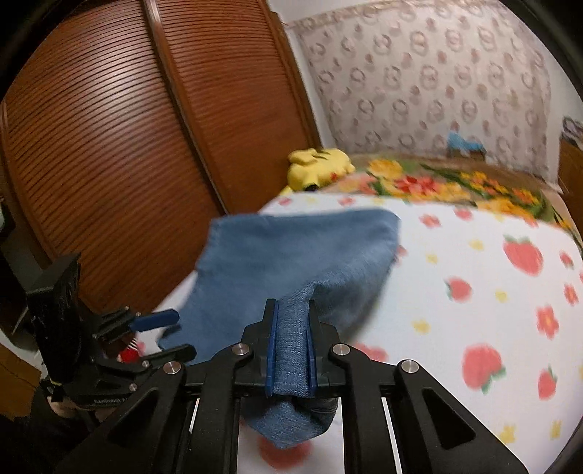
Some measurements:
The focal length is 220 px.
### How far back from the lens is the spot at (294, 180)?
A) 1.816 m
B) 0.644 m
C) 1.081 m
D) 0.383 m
C) 1.081 m

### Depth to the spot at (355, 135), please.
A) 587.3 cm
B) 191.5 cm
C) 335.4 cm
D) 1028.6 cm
B) 191.5 cm

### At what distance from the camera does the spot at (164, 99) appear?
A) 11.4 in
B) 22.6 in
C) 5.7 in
B) 22.6 in

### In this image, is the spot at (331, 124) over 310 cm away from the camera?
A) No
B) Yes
A) No

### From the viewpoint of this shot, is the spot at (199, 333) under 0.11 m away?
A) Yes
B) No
B) No

